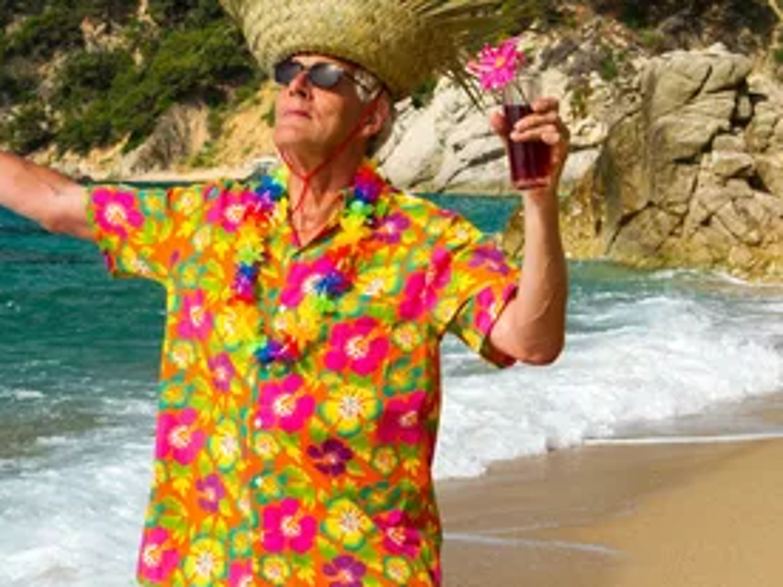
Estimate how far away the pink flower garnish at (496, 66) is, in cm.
248.8
